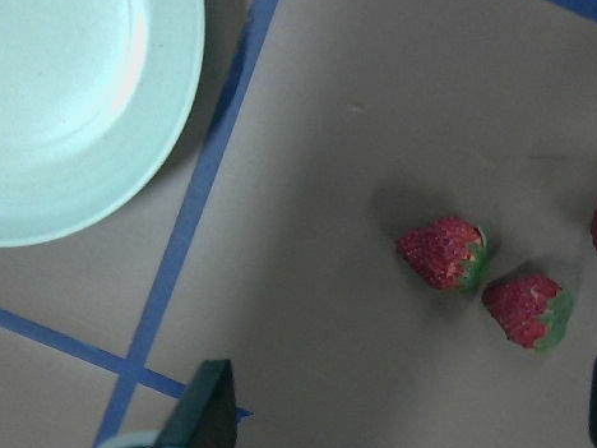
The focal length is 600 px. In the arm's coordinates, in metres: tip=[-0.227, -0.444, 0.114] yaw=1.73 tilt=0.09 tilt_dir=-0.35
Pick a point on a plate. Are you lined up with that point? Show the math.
Plate: at (78, 29)
Going straight down, the gripper lands at: (409, 266)
Offset right in the picture: about -0.134 m
Offset up in the picture: about 0.095 m
Picture right, in the arm's axes = (cos(yaw), sin(yaw)) = (cos(1.73), sin(1.73)) = (-0.159, 0.987)
Picture up, in the arm's axes = (-sin(yaw), cos(yaw)) = (-0.987, -0.159)
Move = offset right * picture right + offset up * picture up = -0.134 * (-0.159, 0.987) + 0.095 * (-0.987, -0.159) = (-0.072, -0.147) m
Target = tip + move = (-0.227, -0.444) + (-0.072, -0.147) = (-0.299, -0.591) m
Distance to move = sqrt((-0.072)^2 + (-0.147)^2) = 0.164 m
Lined up (within 0.02 m)? 0.164 >= 0.02, so no
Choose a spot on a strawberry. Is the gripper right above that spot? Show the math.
Strawberry: at (531, 306)
Going straight down, the gripper lands at: (409, 266)
Offset right in the picture: about 0.049 m
Offset up in the picture: about -0.015 m
Picture right, in the arm's axes = (cos(yaw), sin(yaw)) = (cos(1.73), sin(1.73)) = (-0.159, 0.987)
Picture up, in the arm's axes = (-sin(yaw), cos(yaw)) = (-0.987, -0.159)
Move = offset right * picture right + offset up * picture up = 0.049 * (-0.159, 0.987) + (-0.015) * (-0.987, -0.159) = (0.007, 0.051) m
Target = tip + move = (-0.227, -0.444) + (0.007, 0.051) = (-0.220, -0.393) m
Distance to move = sqrt(0.007^2 + 0.051^2) = 0.051 m
Lined up (within 0.02 m)? 0.051 >= 0.02, so no
